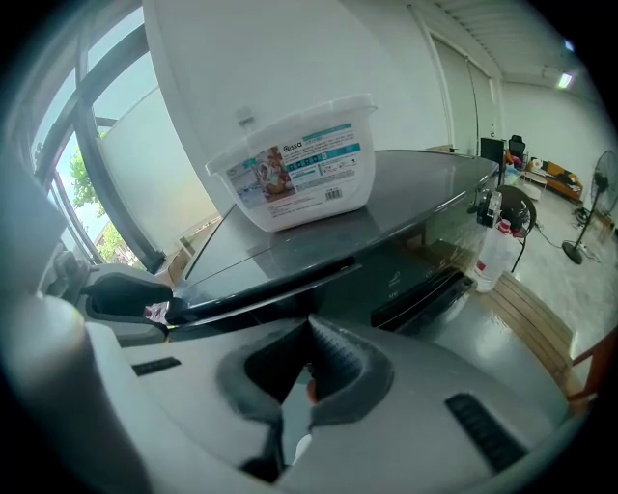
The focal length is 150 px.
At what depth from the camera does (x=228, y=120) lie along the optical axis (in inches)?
22.10

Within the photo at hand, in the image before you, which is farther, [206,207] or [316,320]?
[206,207]

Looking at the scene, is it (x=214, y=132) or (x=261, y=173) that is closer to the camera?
(x=261, y=173)

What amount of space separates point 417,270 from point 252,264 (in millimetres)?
169

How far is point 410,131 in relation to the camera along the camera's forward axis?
858 millimetres

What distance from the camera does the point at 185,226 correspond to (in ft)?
3.252

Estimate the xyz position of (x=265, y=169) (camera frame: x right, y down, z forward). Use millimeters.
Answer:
(-38, -67, 117)

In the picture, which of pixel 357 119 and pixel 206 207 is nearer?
pixel 357 119

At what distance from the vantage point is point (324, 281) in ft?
0.377

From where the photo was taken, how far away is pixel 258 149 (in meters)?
0.105

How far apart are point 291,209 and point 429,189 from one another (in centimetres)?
15.9

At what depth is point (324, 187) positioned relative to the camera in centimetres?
12.5

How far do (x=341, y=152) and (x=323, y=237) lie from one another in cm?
7.4

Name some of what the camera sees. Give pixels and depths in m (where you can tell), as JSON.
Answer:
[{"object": "long dark bar", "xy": [281, 285], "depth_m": 0.107}, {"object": "white bottle", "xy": [492, 256]}]

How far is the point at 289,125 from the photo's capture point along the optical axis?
9.3 cm

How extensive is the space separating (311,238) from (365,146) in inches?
3.66

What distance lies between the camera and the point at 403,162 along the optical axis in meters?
0.242

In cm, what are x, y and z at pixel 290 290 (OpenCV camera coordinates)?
(-1.4, 3.6, 11.1)
